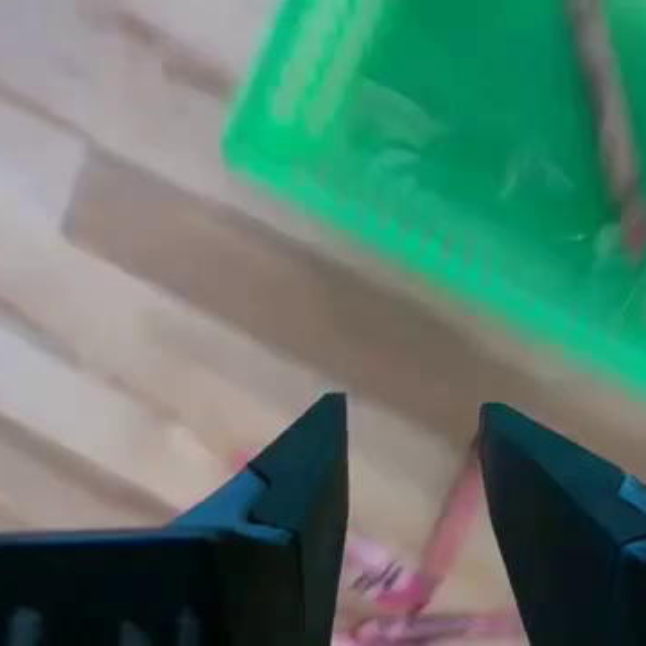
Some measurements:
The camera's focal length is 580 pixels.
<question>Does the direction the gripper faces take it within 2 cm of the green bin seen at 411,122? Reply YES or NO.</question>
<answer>NO</answer>
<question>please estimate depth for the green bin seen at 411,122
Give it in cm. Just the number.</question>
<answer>20.2</answer>
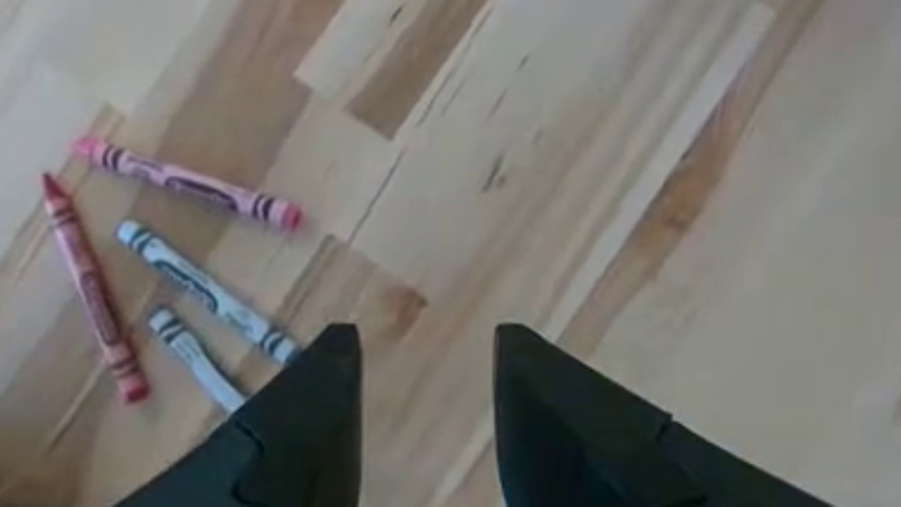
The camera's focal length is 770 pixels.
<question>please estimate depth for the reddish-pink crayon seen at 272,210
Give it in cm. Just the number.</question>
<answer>28.1</answer>
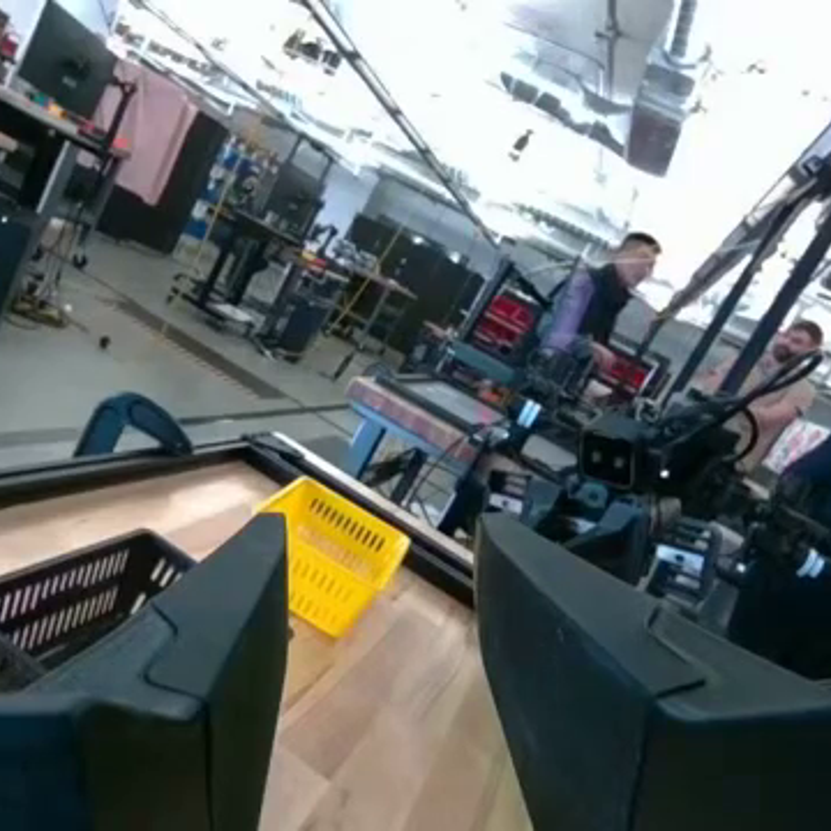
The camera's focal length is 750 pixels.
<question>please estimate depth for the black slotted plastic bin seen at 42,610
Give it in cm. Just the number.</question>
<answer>37.5</answer>
